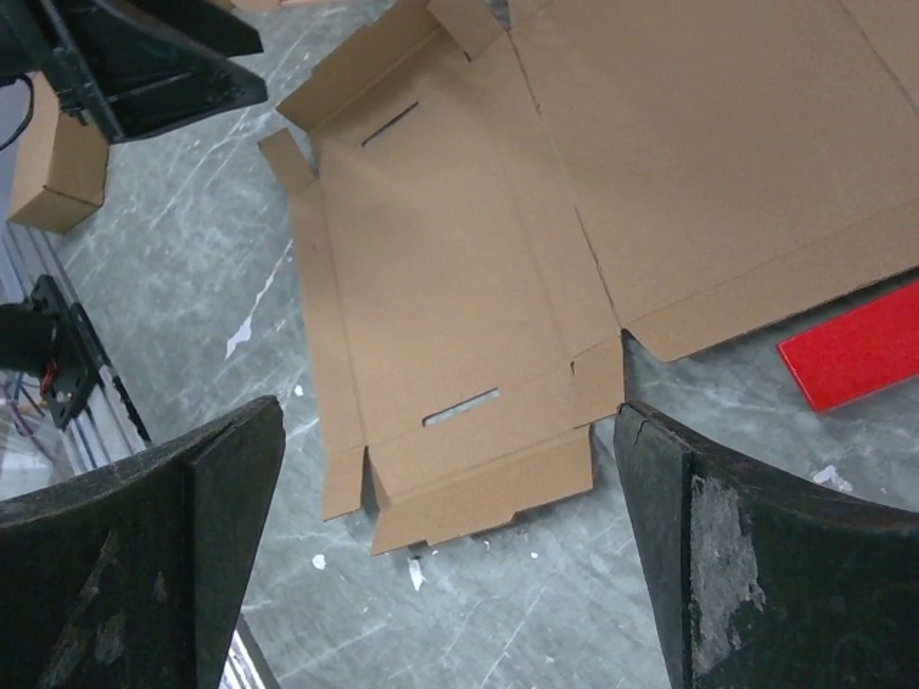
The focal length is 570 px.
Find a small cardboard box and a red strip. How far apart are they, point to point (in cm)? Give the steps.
Small cardboard box: pixel (58, 158), depth ≈ 57.0 cm
Red strip: pixel (862, 345), depth ≈ 19.5 cm
Difference in the image plane ≈ 58.8 cm
Depth difference = 57.0 − 19.5 = 37.5 cm
Total distance = √(difference in the image plane² + depth difference²) = √(58.8² + 37.5²) = 69.7 cm
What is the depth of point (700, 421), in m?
0.231
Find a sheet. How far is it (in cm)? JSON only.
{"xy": [474, 287], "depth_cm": 30.6}
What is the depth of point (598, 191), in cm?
27.7
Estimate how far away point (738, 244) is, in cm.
23.6
